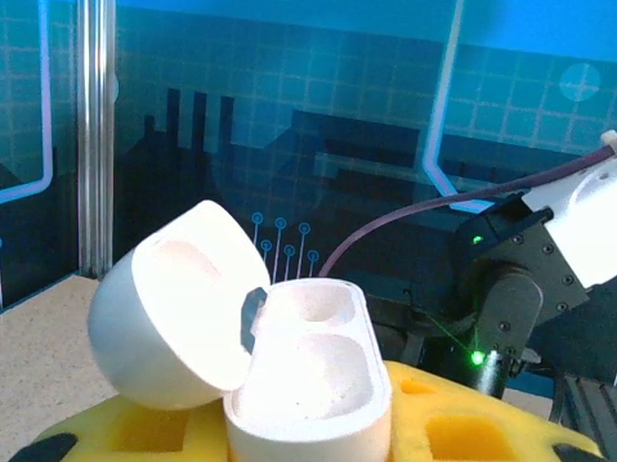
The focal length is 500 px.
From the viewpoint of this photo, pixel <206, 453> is 6.1 cm away.
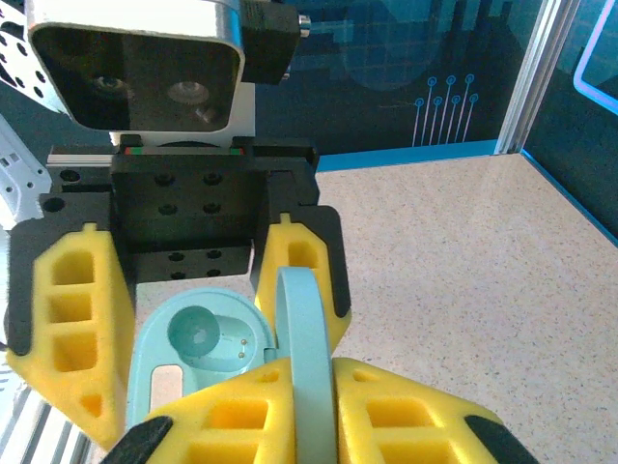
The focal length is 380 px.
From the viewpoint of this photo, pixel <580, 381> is 41.0 cm away.
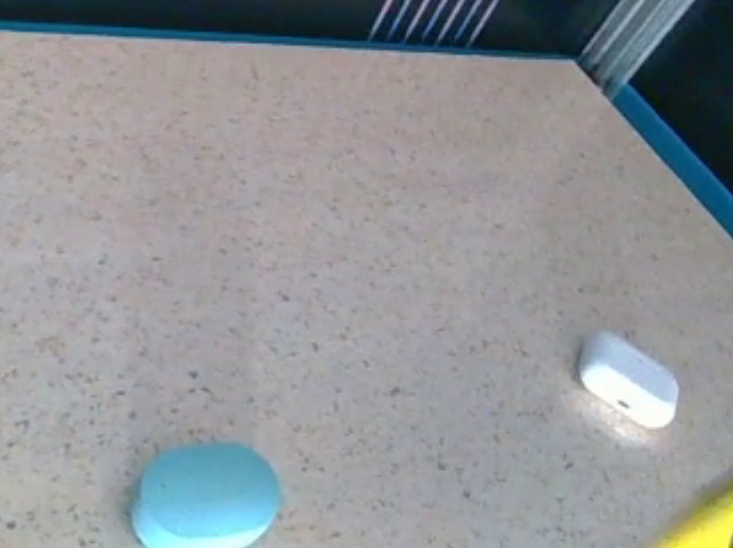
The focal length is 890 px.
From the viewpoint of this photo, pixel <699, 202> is 80.0 cm away.
